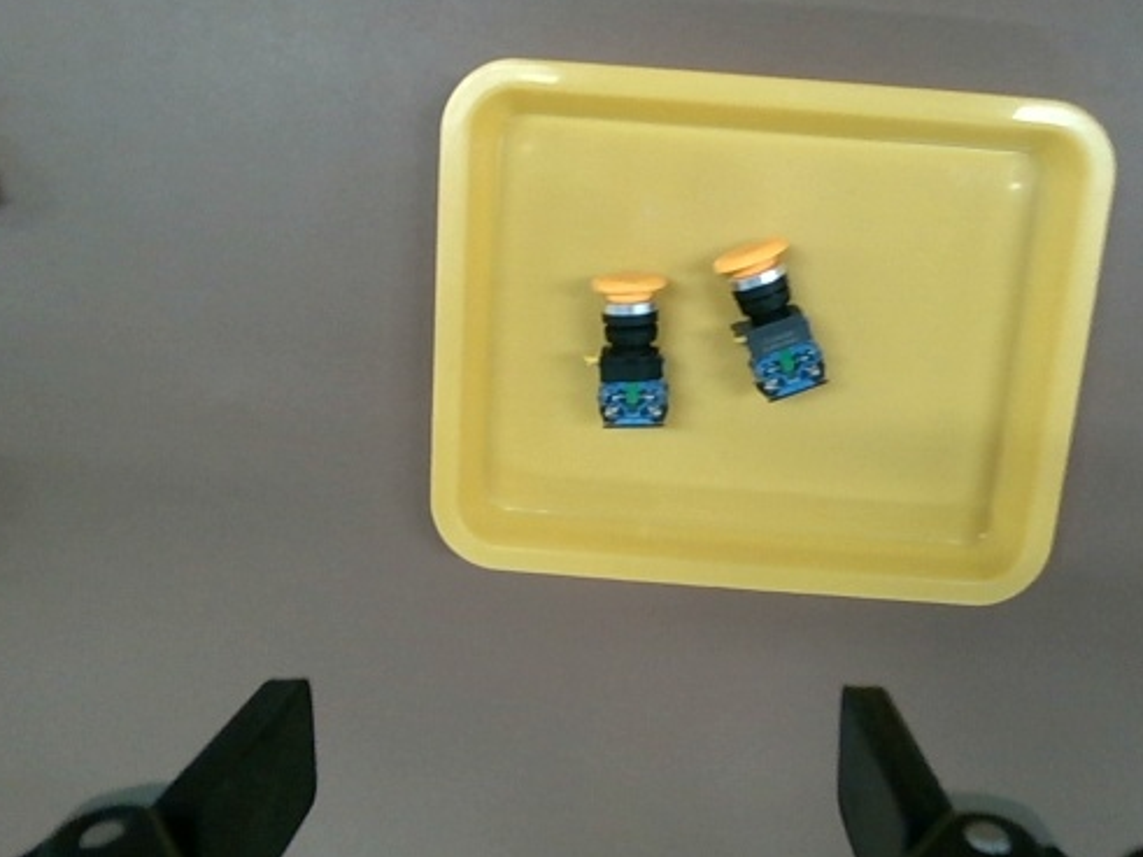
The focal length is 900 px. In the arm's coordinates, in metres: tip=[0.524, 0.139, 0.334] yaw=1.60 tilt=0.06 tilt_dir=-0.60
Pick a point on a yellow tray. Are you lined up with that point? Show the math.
Yellow tray: pixel (943, 215)
Going straight down, the gripper lands at: (639, 400)
Offset right in the image ≈ 0.160 m
Offset up in the image ≈ 0.092 m
Image right, in the arm's axes = (cos(yaw), sin(yaw)) = (cos(1.60), sin(1.60)) = (-0.029, 1.000)
Image up, in the arm's axes = (-sin(yaw), cos(yaw)) = (-1.000, -0.029)
Move = offset right × image right + offset up × image up = 0.160 × (-0.029, 1.000) + 0.092 × (-1.000, -0.029) = (-0.097, 0.157) m
New position = tip + move = (0.524, 0.139) + (-0.097, 0.157) = (0.427, 0.296) m
Distance to move = √((-0.097)² + 0.157²) = 0.185 m
Lined up (within 0.02 m)? 0.185 ≥ 0.02, so no
